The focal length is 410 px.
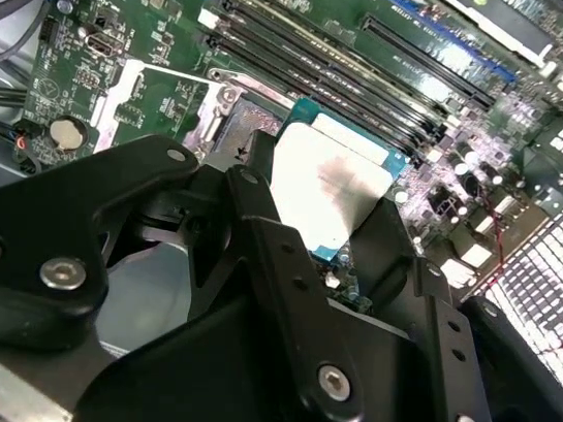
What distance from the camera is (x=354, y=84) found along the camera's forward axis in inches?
9.36

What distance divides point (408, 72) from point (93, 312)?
0.22 m

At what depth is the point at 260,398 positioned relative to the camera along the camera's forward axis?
0.06 m

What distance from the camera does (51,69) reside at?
24.3 centimetres

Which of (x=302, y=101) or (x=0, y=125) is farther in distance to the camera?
(x=0, y=125)

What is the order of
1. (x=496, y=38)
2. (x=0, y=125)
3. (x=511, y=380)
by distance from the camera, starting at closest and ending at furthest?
(x=511, y=380) → (x=496, y=38) → (x=0, y=125)

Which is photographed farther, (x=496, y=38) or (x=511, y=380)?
(x=496, y=38)

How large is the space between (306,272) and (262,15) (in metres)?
0.18

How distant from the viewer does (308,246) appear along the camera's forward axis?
160mm

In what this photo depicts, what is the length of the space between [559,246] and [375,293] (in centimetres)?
16.0

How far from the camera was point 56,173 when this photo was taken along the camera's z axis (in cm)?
8.0

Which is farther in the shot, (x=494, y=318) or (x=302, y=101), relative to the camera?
(x=302, y=101)

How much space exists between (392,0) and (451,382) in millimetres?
204

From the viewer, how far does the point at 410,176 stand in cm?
26.9

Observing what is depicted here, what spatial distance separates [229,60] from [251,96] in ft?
0.08

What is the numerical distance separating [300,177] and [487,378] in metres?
0.08

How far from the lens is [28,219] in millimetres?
68

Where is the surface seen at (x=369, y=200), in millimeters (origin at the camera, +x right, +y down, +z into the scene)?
(32, -4, 149)

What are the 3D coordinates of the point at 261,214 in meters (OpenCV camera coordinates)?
(-0.005, 0.001, 0.097)

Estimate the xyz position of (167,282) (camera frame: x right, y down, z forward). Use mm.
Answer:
(-73, 46, 266)

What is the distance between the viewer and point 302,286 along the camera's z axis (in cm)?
7.9

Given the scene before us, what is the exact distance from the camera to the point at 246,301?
3.09 inches

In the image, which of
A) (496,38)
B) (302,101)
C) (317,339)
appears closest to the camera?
(317,339)
